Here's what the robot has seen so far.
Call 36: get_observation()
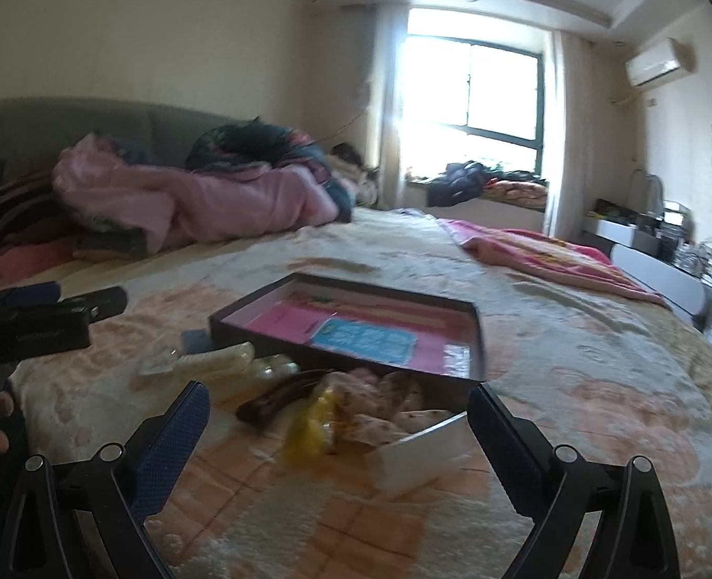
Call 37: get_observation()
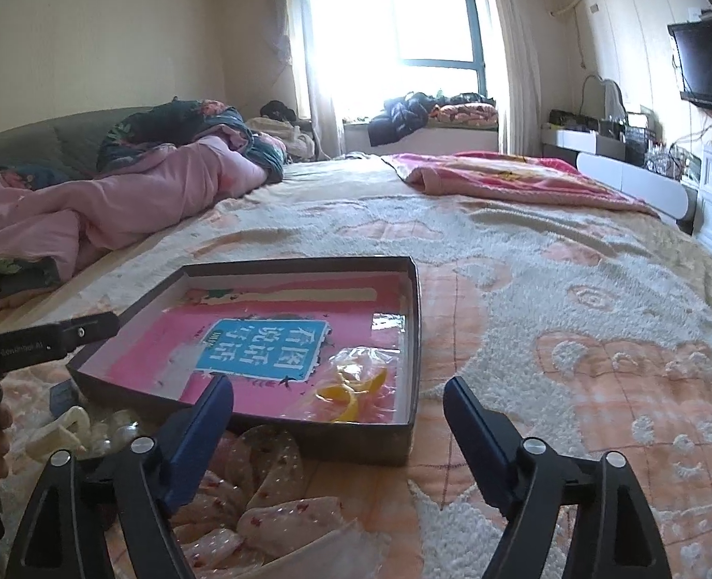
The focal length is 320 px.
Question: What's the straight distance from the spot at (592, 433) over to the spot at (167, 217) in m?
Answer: The real-world distance between the spot at (592, 433) and the spot at (167, 217) is approximately 0.917 m.

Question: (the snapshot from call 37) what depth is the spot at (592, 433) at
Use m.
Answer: The camera sees the spot at (592, 433) at a depth of 0.155 m.

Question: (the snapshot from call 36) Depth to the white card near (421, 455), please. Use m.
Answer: From where the picture was taken, the white card near (421, 455) is about 0.185 m away.

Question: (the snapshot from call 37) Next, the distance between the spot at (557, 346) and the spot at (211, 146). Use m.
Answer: The spot at (557, 346) and the spot at (211, 146) sit about 0.967 m from each other.

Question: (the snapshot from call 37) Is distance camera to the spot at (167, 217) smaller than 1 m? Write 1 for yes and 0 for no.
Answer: 1

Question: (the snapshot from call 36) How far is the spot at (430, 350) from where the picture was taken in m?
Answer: The spot at (430, 350) sits 0.386 m from the camera.

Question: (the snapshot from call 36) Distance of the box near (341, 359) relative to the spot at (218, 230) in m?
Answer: The vector from the spot at (218, 230) to the box near (341, 359) has a length of 0.699 m.

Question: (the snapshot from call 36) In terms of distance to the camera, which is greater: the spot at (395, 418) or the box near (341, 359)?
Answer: Of the two, the spot at (395, 418) and the box near (341, 359), the farther is the box near (341, 359).

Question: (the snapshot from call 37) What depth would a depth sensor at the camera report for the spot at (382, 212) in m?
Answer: The camera is separated from the spot at (382, 212) by 0.614 m.

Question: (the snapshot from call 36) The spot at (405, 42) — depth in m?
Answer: The estimated depth of the spot at (405, 42) from the camera is 2.275 m.

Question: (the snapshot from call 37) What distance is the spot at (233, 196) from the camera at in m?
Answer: The spot at (233, 196) lies at roughly 0.934 m from the camera.

